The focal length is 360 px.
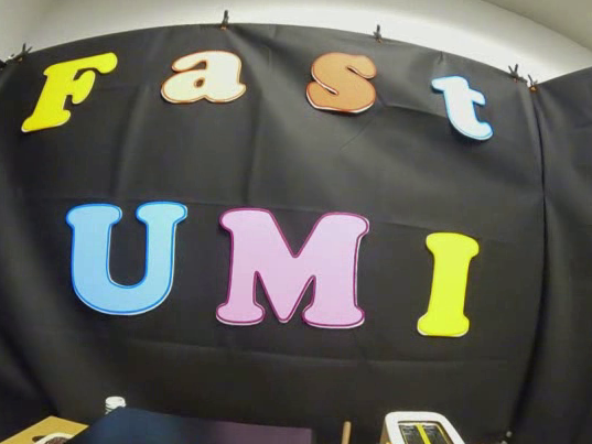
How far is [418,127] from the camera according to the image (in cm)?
95.9

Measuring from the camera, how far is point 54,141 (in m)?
0.889

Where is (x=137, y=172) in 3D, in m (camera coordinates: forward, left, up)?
(0.874, 0.405, 0.165)

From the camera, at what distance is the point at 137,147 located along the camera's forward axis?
89.1 centimetres

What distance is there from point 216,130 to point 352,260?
517 mm

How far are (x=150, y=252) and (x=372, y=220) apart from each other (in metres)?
0.545

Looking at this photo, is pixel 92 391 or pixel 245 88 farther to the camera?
pixel 245 88

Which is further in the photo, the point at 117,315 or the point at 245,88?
the point at 245,88

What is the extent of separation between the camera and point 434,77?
1019 mm

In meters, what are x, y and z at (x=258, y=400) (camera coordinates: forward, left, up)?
(0.749, 0.091, -0.477)

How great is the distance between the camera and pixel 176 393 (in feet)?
2.431

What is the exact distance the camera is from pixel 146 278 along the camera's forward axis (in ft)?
2.652

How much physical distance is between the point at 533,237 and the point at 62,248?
4.301 feet

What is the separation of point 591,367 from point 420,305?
1.778 ft

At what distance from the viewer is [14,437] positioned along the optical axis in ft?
1.591

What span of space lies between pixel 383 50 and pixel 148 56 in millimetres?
729

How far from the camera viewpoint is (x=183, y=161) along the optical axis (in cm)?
88.8

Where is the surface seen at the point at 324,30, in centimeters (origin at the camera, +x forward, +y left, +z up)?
(104.5, -9.1, 75.0)

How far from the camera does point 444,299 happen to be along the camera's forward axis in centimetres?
84.0

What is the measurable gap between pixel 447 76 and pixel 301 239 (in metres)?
0.797

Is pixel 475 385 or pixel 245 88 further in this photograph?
pixel 245 88
